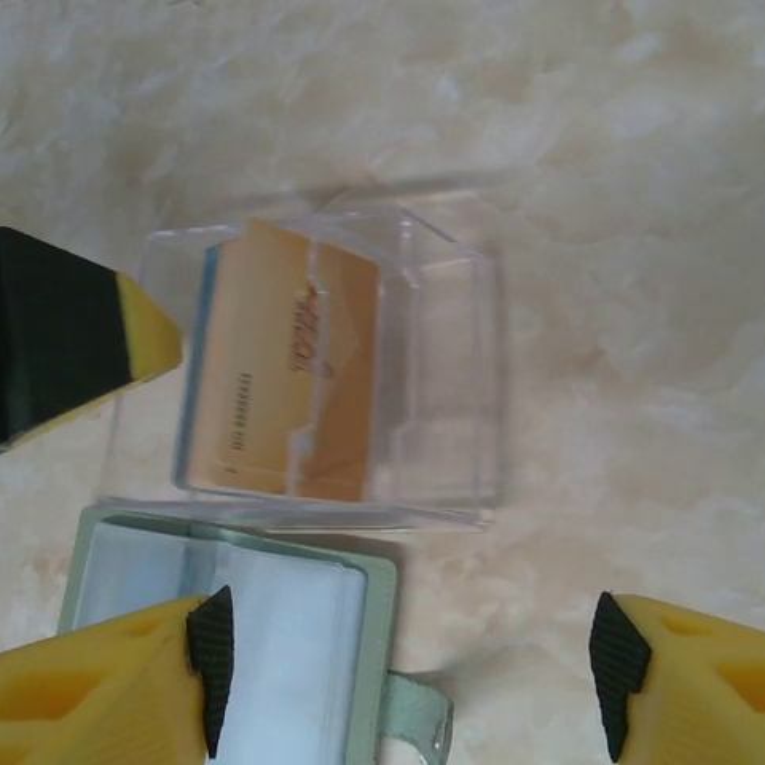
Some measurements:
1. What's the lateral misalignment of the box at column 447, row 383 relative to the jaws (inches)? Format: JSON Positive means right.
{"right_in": 0.6}
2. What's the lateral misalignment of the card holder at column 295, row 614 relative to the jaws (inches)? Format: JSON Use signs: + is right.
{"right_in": -1.7}
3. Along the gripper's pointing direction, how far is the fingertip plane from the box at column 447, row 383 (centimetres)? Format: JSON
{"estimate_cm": 15.5}
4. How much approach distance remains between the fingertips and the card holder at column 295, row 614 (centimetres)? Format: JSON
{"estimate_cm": 10.7}
